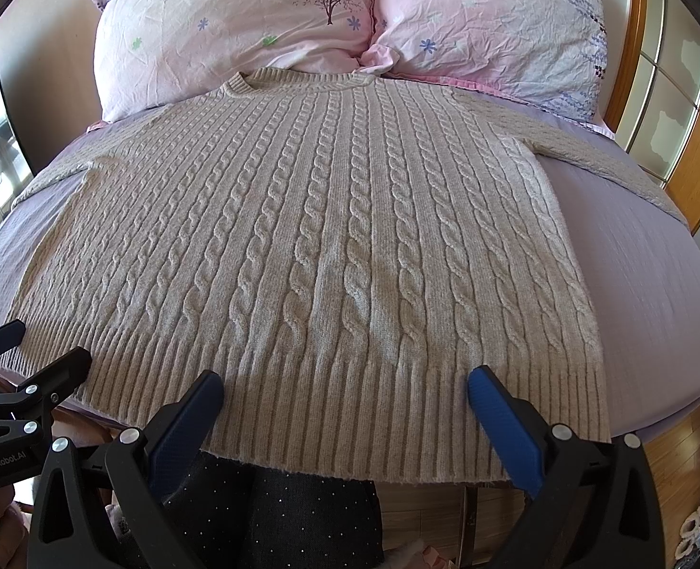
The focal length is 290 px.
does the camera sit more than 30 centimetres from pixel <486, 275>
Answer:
No.
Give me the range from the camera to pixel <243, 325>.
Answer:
Roughly 12.5 centimetres.
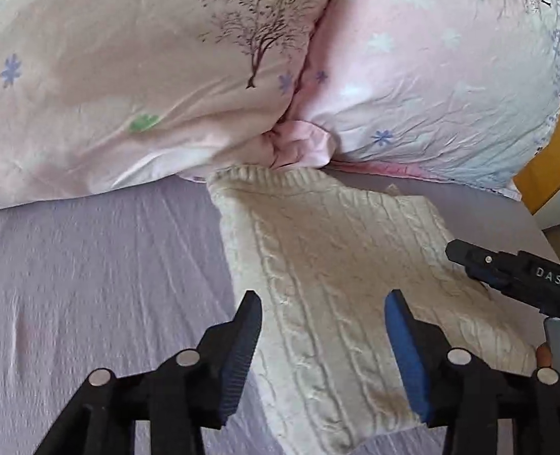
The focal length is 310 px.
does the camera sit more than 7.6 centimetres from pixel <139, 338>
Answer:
Yes.
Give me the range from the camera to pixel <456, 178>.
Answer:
Roughly 42.1 centimetres.
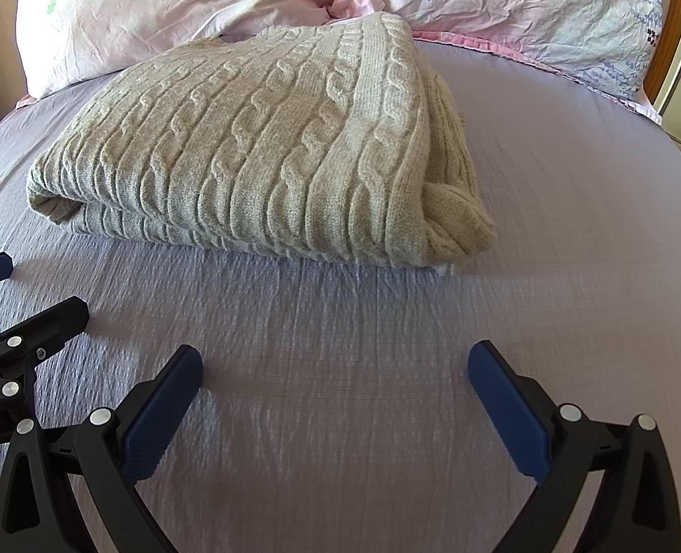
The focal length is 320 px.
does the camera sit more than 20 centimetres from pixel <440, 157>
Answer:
No.
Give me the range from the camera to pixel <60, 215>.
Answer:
Roughly 12.7 centimetres.
